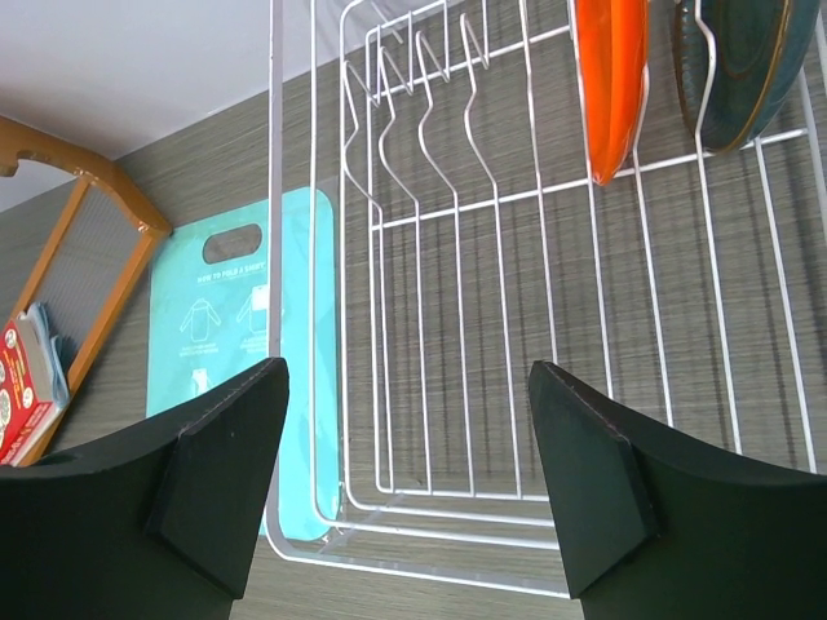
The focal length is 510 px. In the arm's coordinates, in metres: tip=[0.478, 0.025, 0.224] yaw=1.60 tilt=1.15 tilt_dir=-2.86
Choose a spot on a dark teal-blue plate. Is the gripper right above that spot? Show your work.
Dark teal-blue plate: at (739, 53)
Spot straight below the gripper: (566, 395)
Error right in the image ≈ 0.106 m
Error up in the image ≈ 0.149 m
Image right, in the arm's axes = (cos(yaw), sin(yaw)) = (cos(1.60), sin(1.60)) = (-0.029, 1.000)
Image up, in the arm's axes = (-sin(yaw), cos(yaw)) = (-1.000, -0.029)
Move = error right * image right + error up * image up = 0.106 * (-0.029, 1.000) + 0.149 * (-1.000, -0.029) = (-0.152, 0.102) m
Target = tip + move = (0.478, 0.025) + (-0.152, 0.102) = (0.326, 0.127) m
Length of the move = sqrt((-0.152)^2 + 0.102^2) = 0.183 m
Lined up (within 0.02 m)? 0.183 >= 0.02, so no
